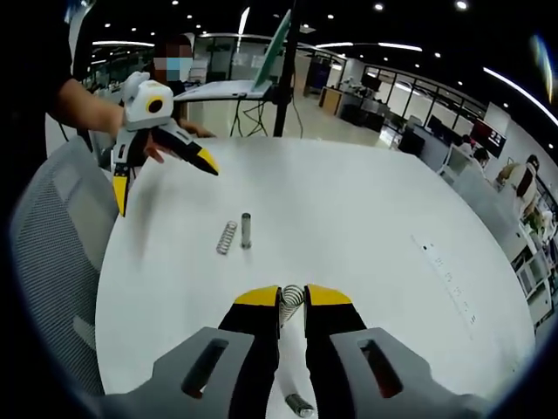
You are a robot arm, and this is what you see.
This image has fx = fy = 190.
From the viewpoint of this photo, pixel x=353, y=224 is 0.32 metres away.
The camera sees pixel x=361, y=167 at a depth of 0.53 metres.
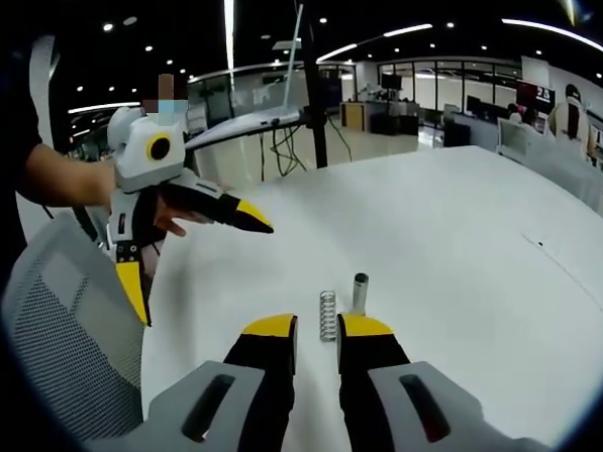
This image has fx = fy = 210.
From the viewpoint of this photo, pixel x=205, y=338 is 0.18 metres away.
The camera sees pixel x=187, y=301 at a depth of 0.22 metres.
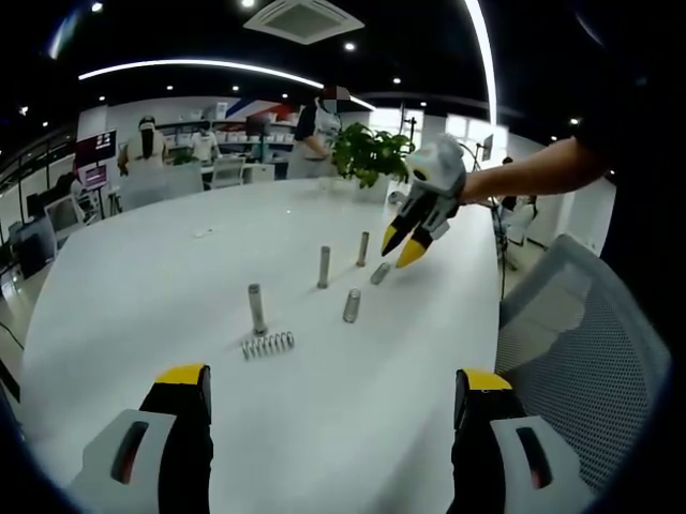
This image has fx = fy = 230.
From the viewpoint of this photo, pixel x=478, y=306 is 0.30 metres away.
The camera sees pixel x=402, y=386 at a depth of 0.18 metres.
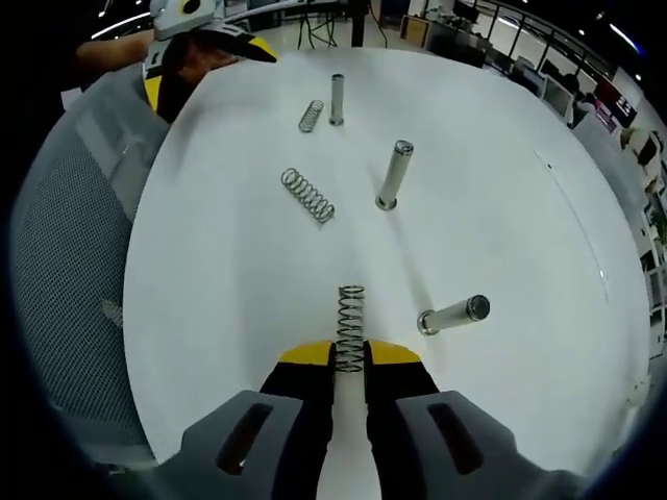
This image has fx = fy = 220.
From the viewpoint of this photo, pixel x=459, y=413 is 0.04 metres away.
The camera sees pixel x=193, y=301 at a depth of 0.13 metres.
